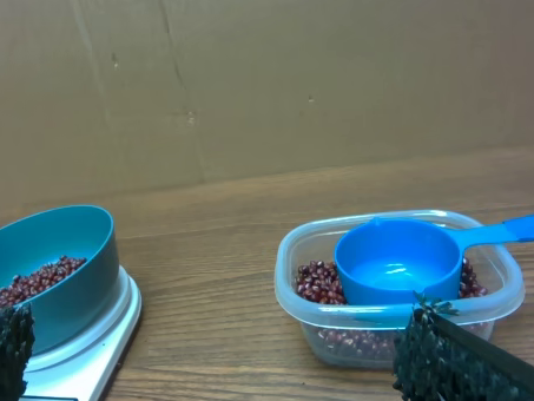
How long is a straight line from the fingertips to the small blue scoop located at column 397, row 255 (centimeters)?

27.2 centimeters

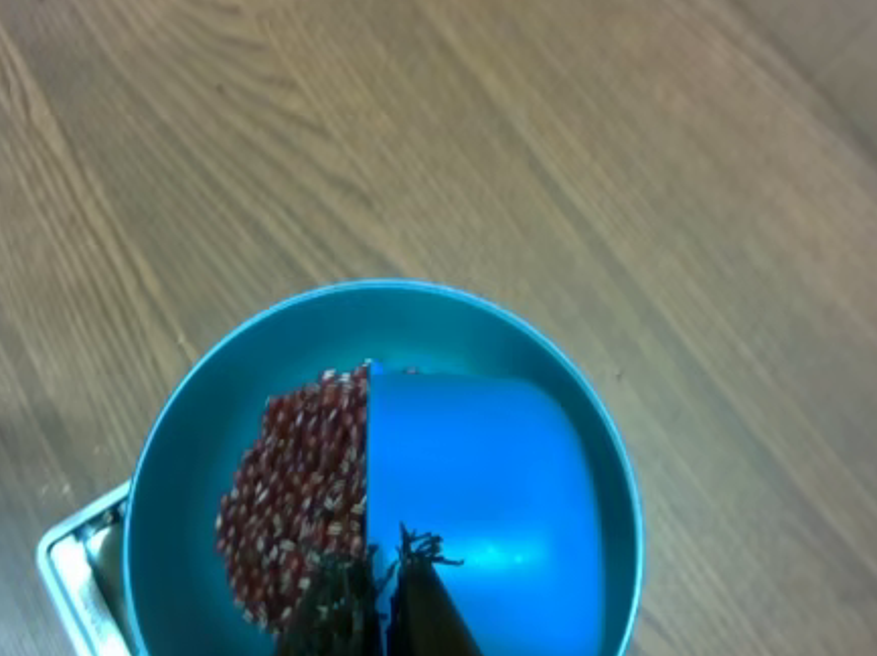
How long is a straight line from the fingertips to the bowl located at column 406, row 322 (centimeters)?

16.2 centimeters

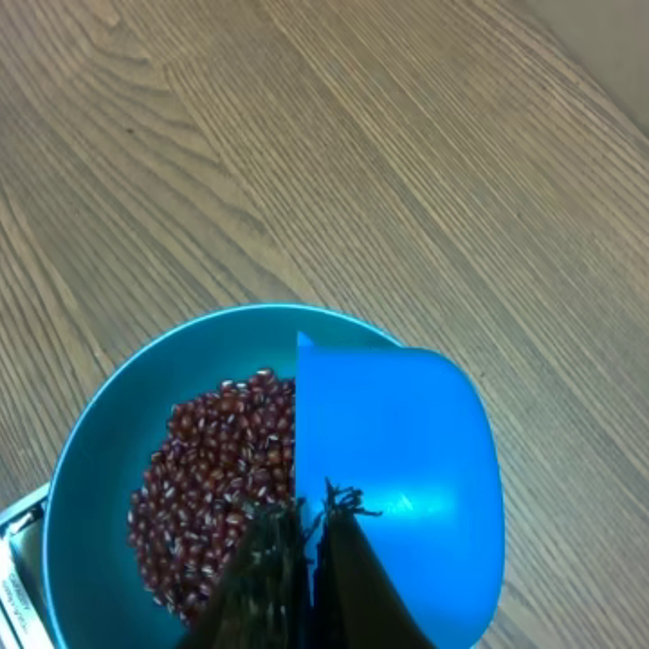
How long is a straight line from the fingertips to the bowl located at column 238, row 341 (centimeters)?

16.8 centimeters

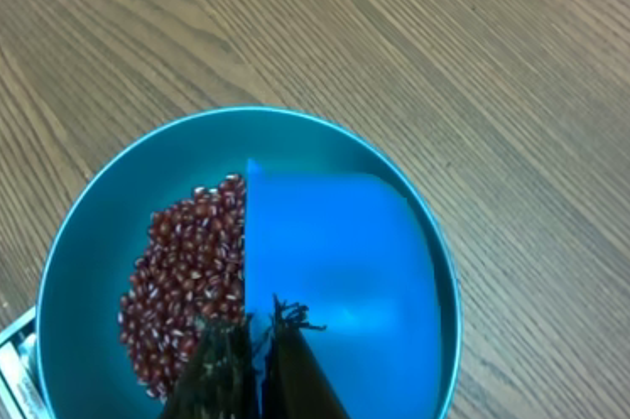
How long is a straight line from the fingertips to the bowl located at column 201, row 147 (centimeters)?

16.8 centimeters

